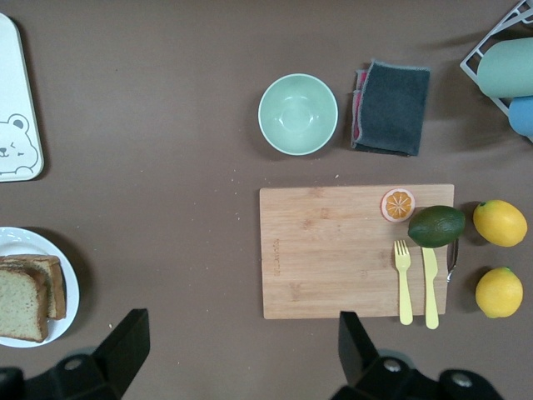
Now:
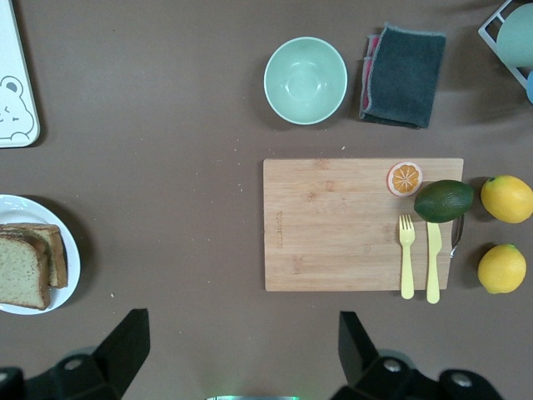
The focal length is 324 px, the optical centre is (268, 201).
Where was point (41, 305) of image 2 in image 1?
[38, 337]
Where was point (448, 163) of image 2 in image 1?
[439, 189]
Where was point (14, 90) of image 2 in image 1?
[20, 127]
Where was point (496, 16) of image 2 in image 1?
[476, 51]
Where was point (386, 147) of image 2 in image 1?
[379, 174]
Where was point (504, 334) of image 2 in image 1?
[507, 360]
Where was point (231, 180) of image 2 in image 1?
[229, 209]
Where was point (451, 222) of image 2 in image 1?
[446, 247]
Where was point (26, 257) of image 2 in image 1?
[25, 289]
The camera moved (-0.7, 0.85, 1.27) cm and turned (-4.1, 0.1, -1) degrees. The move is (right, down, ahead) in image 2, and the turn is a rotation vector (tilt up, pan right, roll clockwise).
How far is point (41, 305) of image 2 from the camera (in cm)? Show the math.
Same point in image 1: (38, 337)
Lens distortion: small
Corrected for the turn = (38, 337) rotated by (4.1, -0.1, 1) degrees = (41, 307)
Parallax in y = 307 - 305 = 2 px, too small to triangulate
Depth by eye ≈ 55.9 cm
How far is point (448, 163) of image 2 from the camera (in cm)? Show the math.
Same point in image 1: (439, 189)
Lens distortion: small
Corrected for the turn = (439, 189) rotated by (4.1, -0.1, 1) degrees = (439, 169)
Parallax in x = 439 - 448 = -9 px, too small to triangulate
Depth by eye ≈ 52.6 cm
